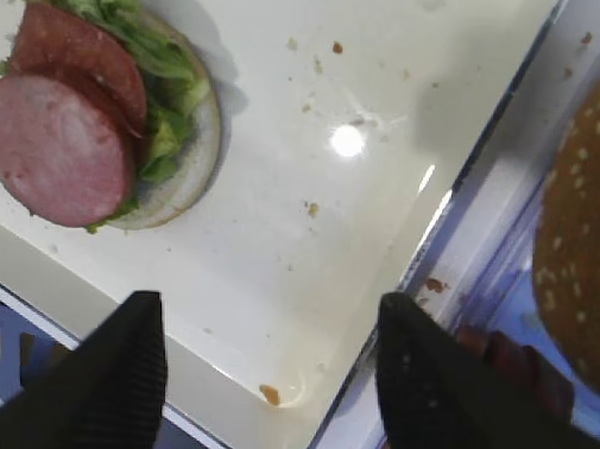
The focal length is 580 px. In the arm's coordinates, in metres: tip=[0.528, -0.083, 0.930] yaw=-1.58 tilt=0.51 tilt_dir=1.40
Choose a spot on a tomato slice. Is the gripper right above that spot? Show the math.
Tomato slice: pixel (79, 52)
Spot straight below the gripper: (412, 194)
Error right in the image ≈ -0.106 m
Error up in the image ≈ 0.048 m
Image right, in the arm's axes = (cos(yaw), sin(yaw)) = (cos(-1.58), sin(-1.58)) = (-0.009, -1.000)
Image up, in the arm's axes = (-sin(yaw), cos(yaw)) = (1.000, -0.009)
Move = error right × image right + error up × image up = -0.106 × (-0.009, -1.000) + 0.048 × (1.000, -0.009) = (0.049, 0.106) m
Goal = tip + move = (0.528, -0.083) + (0.049, 0.106) = (0.577, 0.023) m
Distance to move = √(0.049² + 0.106²) = 0.117 m
Lined up (within 0.02 m)? 0.117 ≥ 0.02, so no
